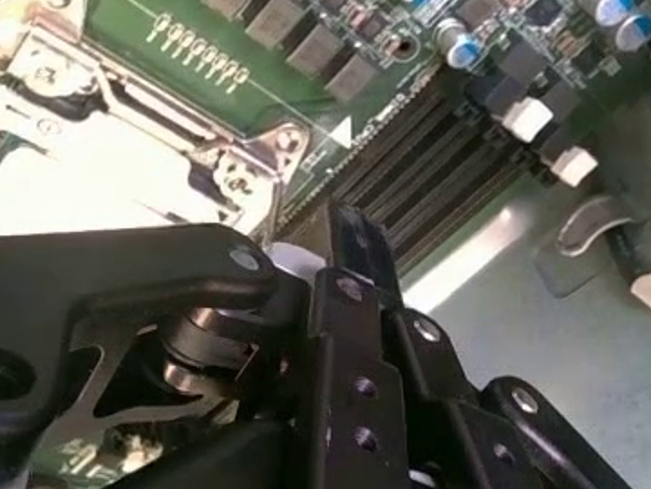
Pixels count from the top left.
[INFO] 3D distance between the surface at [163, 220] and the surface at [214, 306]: 6.5 cm.
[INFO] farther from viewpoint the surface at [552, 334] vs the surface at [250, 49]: The surface at [552, 334].
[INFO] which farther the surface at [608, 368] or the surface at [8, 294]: The surface at [608, 368].
